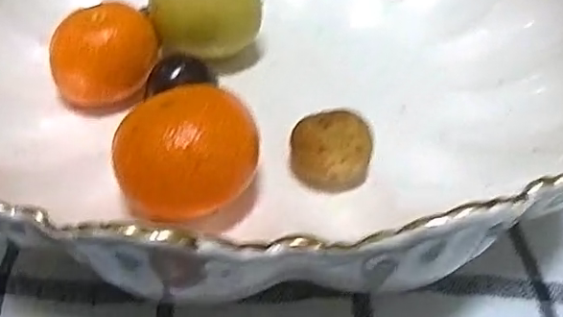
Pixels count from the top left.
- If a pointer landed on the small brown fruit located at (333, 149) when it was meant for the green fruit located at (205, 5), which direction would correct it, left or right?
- left
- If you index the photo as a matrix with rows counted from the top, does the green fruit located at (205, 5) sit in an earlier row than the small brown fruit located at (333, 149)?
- yes
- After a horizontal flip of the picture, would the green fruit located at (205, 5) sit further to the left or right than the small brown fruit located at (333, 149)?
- right
